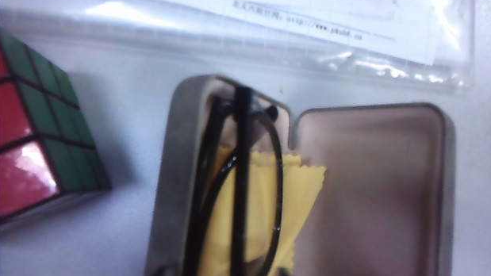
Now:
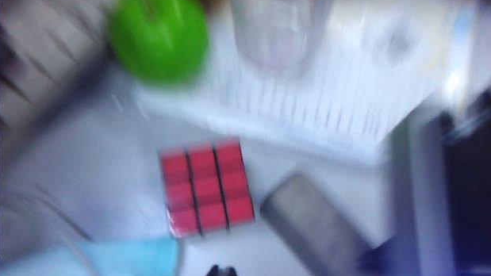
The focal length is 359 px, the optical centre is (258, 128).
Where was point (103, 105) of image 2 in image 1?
out of view
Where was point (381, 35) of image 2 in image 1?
out of view
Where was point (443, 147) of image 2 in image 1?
moved
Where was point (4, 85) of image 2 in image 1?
out of view
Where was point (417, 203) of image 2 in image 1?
moved
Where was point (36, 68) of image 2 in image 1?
out of view
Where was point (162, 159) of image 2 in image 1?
out of view
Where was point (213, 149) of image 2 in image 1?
out of view
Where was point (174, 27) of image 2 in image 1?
out of view
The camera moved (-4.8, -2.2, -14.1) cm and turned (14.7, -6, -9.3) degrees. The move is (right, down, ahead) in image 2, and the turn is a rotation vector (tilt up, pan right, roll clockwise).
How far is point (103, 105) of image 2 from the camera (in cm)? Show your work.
Match in image 1: out of view, so can't triangulate
Estimated depth ≈ 32.2 cm
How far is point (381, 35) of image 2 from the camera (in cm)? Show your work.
Match in image 1: out of view, so can't triangulate
Estimated depth ≈ 34.9 cm
